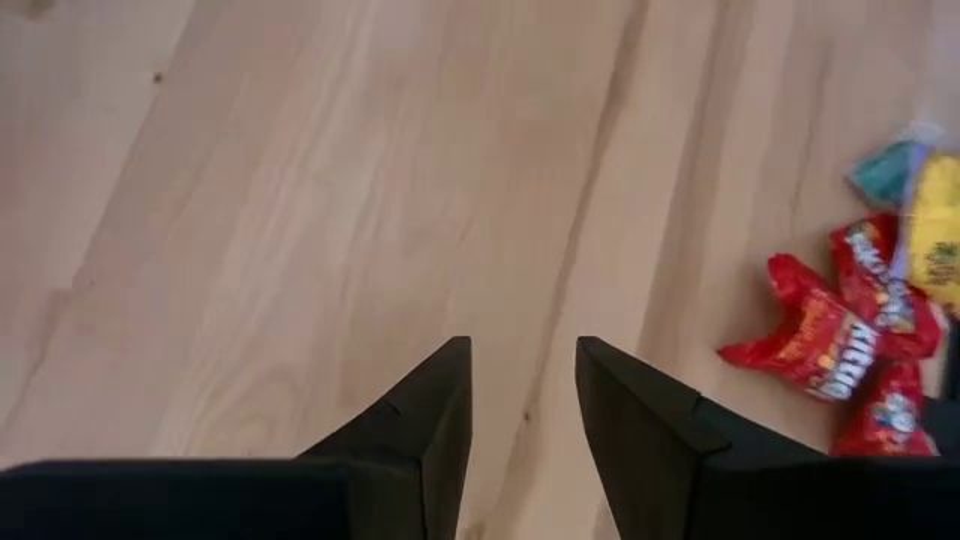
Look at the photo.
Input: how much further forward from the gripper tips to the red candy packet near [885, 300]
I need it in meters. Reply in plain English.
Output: Depth-wise, along the approach, the red candy packet near [885, 300] lies in front of the fingers by 0.130 m.
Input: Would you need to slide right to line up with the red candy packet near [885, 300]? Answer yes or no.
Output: yes
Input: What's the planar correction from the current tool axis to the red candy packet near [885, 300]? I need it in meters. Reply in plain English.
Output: The sideways and vertical offset from the gripper's axis to the red candy packet near [885, 300] is 0.194 m to the right and 0.041 m down.
